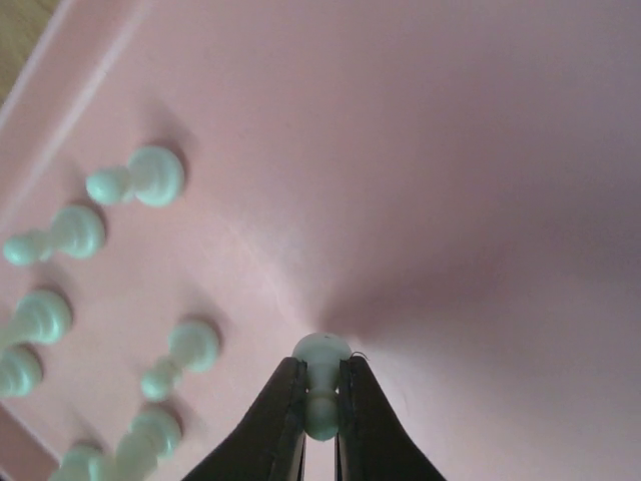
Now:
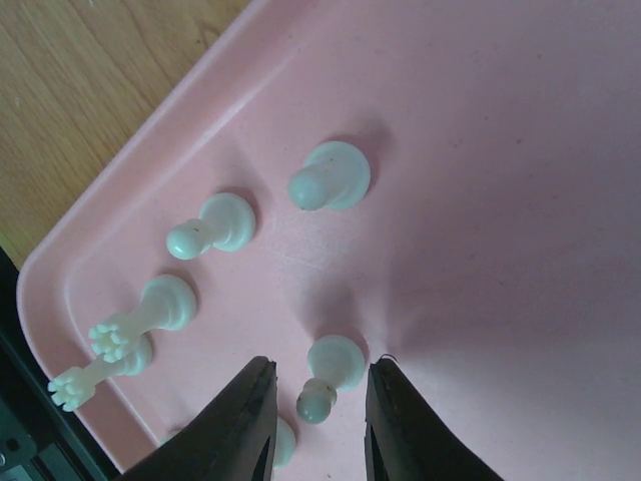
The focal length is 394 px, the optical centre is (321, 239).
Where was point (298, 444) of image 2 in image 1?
[184, 432]
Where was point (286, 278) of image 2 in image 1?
[140, 274]
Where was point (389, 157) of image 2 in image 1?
[196, 154]
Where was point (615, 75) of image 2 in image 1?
[343, 63]
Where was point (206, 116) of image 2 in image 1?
[41, 138]
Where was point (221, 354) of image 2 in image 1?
[101, 358]
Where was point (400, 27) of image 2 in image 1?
[179, 44]
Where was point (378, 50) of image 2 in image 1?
[167, 65]
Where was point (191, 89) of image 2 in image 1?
[12, 115]
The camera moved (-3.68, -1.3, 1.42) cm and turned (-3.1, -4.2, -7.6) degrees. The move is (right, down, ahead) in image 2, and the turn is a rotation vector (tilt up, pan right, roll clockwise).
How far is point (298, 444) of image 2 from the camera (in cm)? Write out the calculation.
Match in image 1: (184, 432)
Lens distortion: small
Without the rotation = (184, 432) rotated by (3.1, 4.2, 7.6) degrees = (197, 385)
Shift in x = 197 - 298 = -101 px
Pixels from centre = 197 - 321 = -124 px
Depth = (focal length * move right - pixels from centre * move ahead) / shift = (394 * (-3.68) - (-124) * 1.42) / (-101) = (-1449.92 - (-176.08)) / (-101) = -1273.84 / (-101) = 12.6 cm
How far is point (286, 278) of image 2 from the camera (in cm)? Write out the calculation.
Match in image 1: (140, 274)
Lens distortion: small
Without the rotation = (140, 274) rotated by (3.1, 4.2, 7.6) degrees = (173, 230)
Shift in x = 173 - 286 = -113 px
Pixels from centre = 173 - 321 = -148 px
Depth = (focal length * move right - pixels from centre * move ahead) / shift = (394 * (-3.68) - (-148) * 1.42) / (-113) = (-1449.92 - (-210.16)) / (-113) = -1239.76 / (-113) = 11.0 cm
